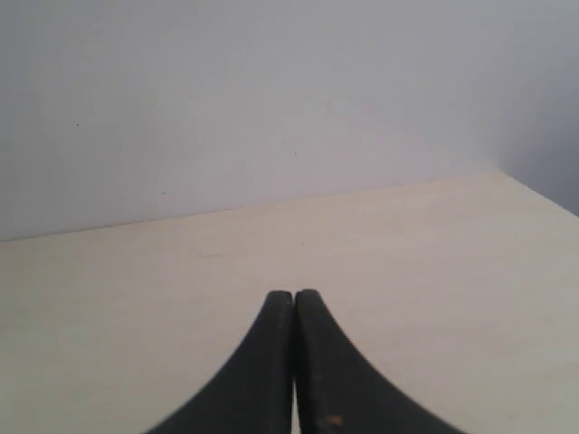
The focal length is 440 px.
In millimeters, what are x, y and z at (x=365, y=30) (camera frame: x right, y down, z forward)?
(103, -226, 601)

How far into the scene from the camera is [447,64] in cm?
62.7

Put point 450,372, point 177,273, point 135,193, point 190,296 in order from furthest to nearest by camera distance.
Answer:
point 135,193 > point 177,273 > point 190,296 > point 450,372

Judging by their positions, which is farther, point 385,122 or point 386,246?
point 385,122

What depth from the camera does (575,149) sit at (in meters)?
0.705

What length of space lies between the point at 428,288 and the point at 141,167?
1.426ft

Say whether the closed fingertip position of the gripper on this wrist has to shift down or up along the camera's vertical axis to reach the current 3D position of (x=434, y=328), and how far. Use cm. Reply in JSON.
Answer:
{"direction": "down", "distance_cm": 8.4}

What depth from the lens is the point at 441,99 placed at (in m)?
0.648

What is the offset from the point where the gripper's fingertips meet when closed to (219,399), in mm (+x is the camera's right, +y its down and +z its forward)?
(-12, -3, -50)

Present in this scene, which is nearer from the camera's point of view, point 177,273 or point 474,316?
point 474,316

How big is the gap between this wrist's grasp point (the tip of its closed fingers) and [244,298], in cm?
37.0

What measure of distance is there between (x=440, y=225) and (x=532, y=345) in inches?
8.76

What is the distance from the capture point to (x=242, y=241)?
600 millimetres

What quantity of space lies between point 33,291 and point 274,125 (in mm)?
376

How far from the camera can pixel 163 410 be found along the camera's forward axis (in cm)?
35.6

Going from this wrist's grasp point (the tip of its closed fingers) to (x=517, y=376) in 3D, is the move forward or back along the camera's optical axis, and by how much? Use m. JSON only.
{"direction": "forward", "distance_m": 0.228}

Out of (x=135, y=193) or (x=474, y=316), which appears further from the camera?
(x=135, y=193)

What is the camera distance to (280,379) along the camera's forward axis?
0.251ft

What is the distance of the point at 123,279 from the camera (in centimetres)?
54.1

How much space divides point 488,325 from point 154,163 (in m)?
0.485

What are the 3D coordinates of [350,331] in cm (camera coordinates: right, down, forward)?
(5.8, 12.3, 41.5)

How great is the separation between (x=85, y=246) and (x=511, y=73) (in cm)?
65.2

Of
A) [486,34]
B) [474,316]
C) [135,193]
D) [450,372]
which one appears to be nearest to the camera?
[450,372]

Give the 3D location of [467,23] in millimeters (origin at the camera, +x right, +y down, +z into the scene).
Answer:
(241, -236, 605)

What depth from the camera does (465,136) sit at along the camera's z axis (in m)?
0.677

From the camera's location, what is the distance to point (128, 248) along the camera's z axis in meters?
0.615

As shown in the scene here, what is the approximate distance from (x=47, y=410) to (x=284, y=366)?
37.5cm
